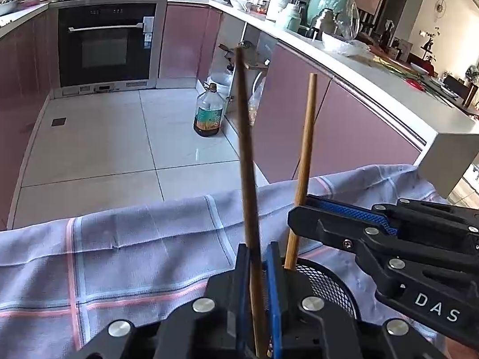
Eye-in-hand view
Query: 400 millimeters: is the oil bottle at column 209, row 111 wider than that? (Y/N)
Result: N
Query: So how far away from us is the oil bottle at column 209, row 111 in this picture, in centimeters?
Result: 164
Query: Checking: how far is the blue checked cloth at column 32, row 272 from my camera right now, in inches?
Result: 8
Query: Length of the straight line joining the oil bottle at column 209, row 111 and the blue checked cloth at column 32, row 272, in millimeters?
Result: 1541
